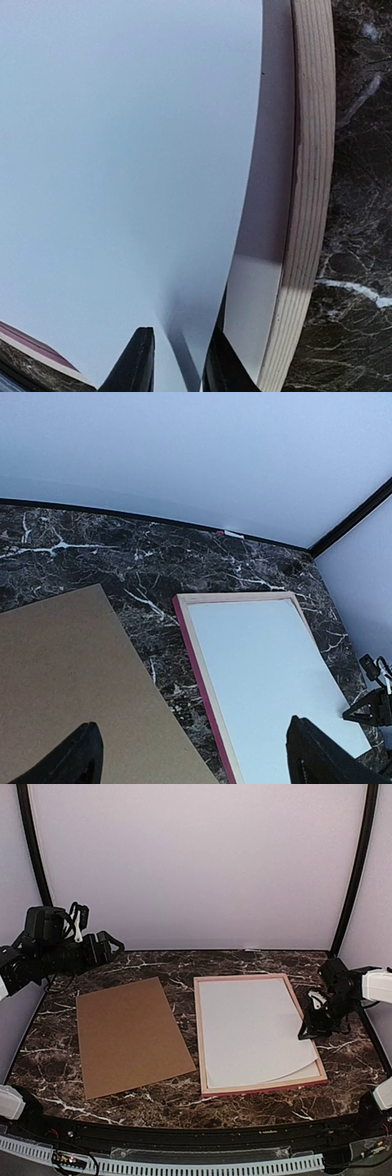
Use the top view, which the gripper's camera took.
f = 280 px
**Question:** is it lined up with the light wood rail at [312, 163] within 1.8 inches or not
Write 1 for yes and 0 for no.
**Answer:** 0

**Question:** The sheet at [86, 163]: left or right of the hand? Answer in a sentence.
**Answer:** Aligning the TCP with the sheet at [86, 163] requires a shift to the left.

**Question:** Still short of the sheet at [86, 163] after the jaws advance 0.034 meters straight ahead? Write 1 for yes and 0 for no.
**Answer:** 1

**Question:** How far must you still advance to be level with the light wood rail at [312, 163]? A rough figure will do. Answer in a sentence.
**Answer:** Moving straight along its axis, the tool tip reaches the level of the light wood rail at [312, 163] after 0.03 meters.

